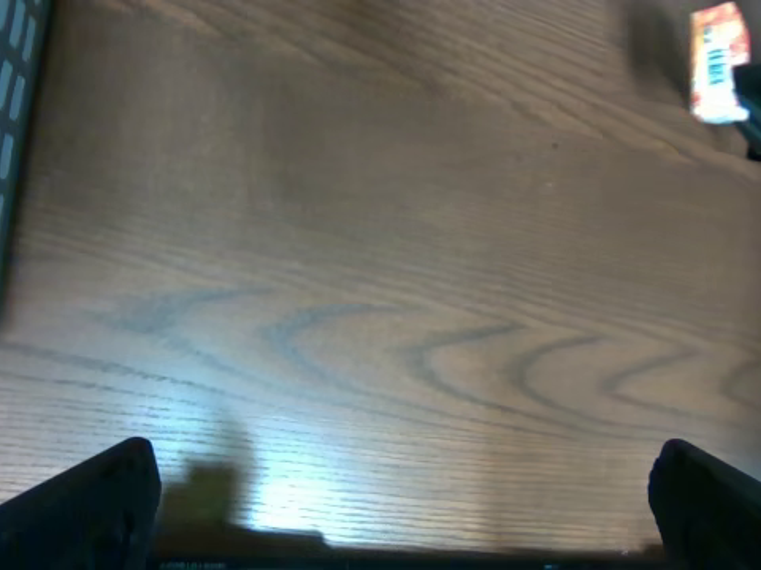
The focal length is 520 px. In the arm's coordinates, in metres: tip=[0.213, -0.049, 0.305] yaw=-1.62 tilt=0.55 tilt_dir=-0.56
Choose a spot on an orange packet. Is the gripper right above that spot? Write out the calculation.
Orange packet: at (718, 22)
Spot straight below the gripper: (282, 332)
Gap right in the image ≈ 0.294 m
Gap up in the image ≈ 0.229 m
Image right, in the arm's axes = (cos(yaw), sin(yaw)) = (cos(-1.62), sin(-1.62)) = (-0.049, -0.999)
Image up, in the arm's axes = (-sin(yaw), cos(yaw)) = (0.999, -0.049)
Move = gap right × image right + gap up × image up = 0.294 × (-0.049, -0.999) + 0.229 × (0.999, -0.049) = (0.214, -0.305) m
Goal = tip + move = (0.213, -0.049) + (0.214, -0.305) = (0.427, -0.354) m
Length of the move = √(0.214² + (-0.305)²) = 0.373 m
Lined up (within 0.02 m)? 0.373 ≥ 0.02, so no
